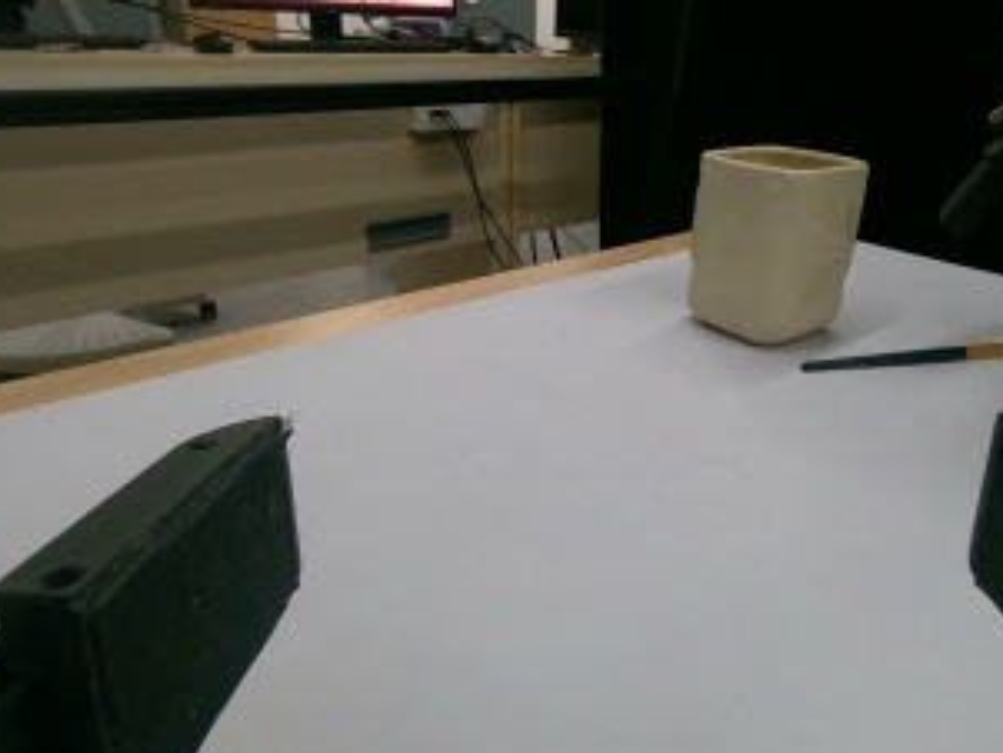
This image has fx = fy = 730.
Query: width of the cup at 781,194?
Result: Around 10.0 cm
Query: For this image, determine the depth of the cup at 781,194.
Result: Around 40.3 cm
